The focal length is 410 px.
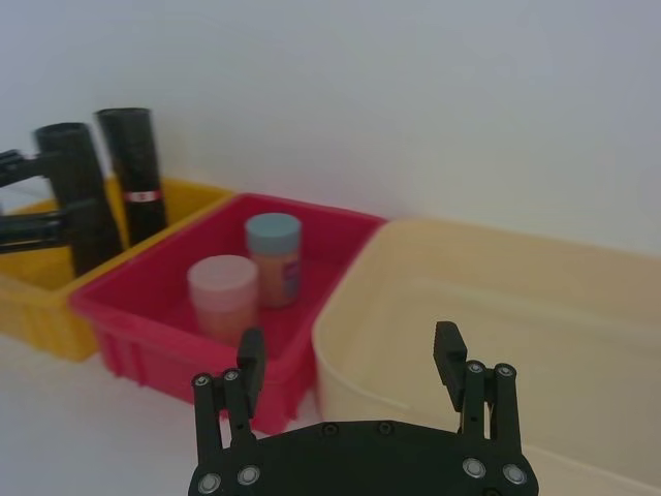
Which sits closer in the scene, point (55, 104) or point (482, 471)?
point (482, 471)

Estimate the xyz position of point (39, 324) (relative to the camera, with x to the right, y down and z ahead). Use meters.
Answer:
(-0.223, 0.059, 0.305)

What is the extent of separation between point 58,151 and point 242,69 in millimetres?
193

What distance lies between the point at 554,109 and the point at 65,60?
541 mm

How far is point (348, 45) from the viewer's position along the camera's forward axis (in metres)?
0.373

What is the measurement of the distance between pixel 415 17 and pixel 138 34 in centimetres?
30.1

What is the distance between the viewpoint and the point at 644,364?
33.7cm

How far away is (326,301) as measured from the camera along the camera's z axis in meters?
0.284

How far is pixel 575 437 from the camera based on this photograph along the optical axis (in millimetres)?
282

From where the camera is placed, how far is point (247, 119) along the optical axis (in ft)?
1.436

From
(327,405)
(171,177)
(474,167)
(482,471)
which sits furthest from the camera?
(171,177)

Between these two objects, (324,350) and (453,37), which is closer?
(324,350)

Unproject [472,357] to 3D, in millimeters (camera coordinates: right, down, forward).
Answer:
(119, 93, 344)

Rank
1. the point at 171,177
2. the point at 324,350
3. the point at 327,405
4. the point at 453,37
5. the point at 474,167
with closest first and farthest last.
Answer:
1. the point at 327,405
2. the point at 324,350
3. the point at 453,37
4. the point at 474,167
5. the point at 171,177

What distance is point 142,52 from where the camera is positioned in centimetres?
44.6

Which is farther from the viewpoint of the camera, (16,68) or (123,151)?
(16,68)

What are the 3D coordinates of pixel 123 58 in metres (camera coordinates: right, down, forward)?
(-0.238, -0.216, 0.458)

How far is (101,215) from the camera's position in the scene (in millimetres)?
360

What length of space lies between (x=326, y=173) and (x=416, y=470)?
0.360 metres

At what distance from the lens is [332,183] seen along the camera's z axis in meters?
0.434

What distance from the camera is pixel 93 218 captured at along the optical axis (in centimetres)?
26.9

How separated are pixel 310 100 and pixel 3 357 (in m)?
0.347

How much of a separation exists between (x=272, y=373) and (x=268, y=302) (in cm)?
15.8
